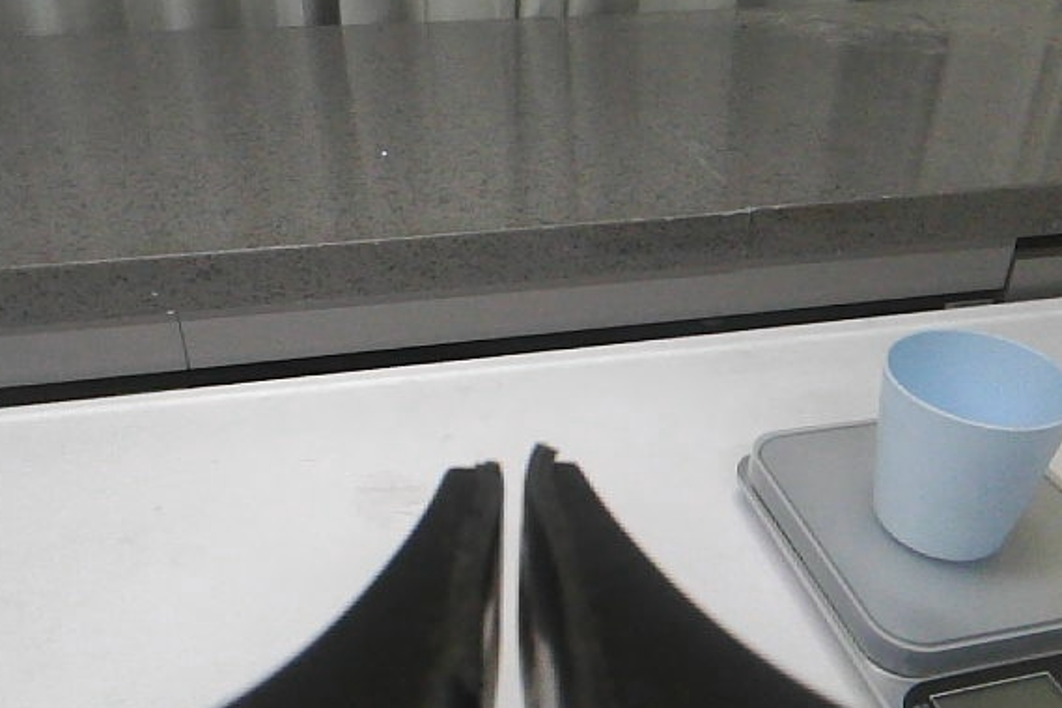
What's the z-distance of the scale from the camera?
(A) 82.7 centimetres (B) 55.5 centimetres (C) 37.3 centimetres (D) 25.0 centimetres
C
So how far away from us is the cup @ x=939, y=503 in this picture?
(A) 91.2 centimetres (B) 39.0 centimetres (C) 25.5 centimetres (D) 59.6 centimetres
B
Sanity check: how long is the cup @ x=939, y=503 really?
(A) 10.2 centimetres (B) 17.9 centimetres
A
